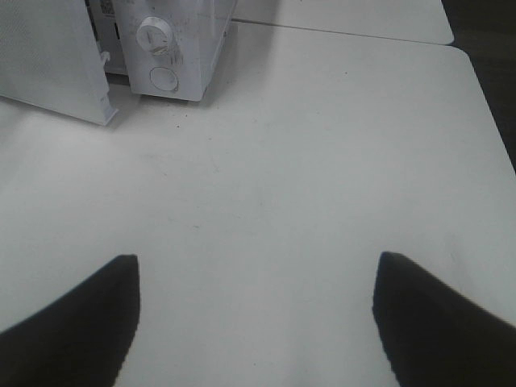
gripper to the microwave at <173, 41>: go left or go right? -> left
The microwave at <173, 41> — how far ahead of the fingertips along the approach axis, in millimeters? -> 392
